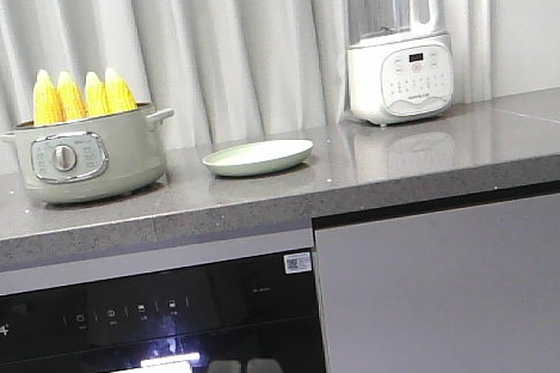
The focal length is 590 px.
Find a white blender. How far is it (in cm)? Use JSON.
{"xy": [400, 50], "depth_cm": 120.1}
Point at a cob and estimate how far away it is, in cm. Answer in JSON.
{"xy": [47, 104], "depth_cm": 105.0}
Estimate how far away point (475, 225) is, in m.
0.877
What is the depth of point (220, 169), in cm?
100.4
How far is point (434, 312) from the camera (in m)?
0.925
